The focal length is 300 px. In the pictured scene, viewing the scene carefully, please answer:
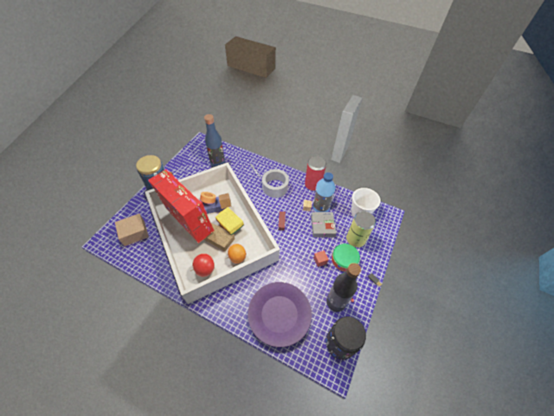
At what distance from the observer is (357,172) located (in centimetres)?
245.8

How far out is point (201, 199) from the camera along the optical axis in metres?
0.998

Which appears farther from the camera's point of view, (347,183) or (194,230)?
(347,183)

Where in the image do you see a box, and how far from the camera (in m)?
(323, 224), 0.993 m

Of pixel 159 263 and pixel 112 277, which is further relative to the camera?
pixel 112 277

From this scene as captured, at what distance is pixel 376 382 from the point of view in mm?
1570

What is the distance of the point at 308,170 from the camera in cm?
104.1

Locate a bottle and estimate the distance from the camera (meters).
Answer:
(344, 289), 0.731 meters

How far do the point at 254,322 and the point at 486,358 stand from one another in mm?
1577

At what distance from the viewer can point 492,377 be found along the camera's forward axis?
159.6 cm

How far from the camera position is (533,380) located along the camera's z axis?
1593 mm

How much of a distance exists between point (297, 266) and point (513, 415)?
5.041 ft

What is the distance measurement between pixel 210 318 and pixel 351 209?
58.2 cm

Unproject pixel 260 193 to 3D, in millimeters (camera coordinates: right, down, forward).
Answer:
(-60, -53, 1100)

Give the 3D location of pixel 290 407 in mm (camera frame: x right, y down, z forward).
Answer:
(68, 1010, 1497)

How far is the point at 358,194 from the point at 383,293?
107.9 cm

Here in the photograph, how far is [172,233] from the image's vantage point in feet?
3.244

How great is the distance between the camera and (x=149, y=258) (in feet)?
3.074

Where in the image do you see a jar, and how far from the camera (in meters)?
[345, 338], 0.701 meters

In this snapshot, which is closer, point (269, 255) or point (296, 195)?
point (269, 255)
